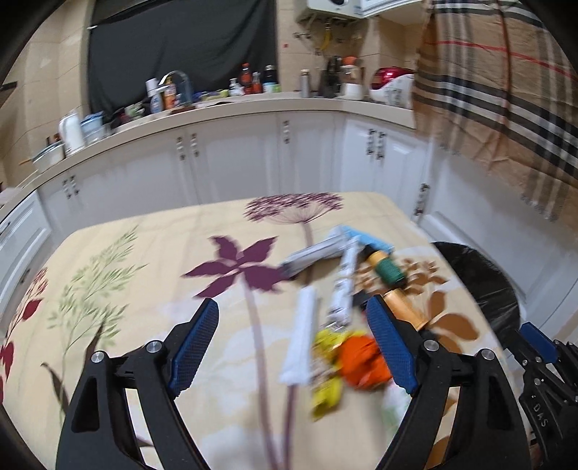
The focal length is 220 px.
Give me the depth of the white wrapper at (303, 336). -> about 7.2 inches
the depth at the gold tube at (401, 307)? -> about 7.2 inches
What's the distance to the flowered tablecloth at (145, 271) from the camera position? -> about 10.0 inches
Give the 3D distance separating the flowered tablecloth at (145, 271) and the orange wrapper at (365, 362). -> about 11.2 inches
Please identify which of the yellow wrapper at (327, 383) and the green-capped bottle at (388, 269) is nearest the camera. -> the yellow wrapper
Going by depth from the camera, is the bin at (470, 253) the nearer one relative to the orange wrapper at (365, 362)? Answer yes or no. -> no
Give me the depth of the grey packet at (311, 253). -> about 9.2 inches
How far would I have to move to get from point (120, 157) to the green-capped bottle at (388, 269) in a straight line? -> about 47.1 inches
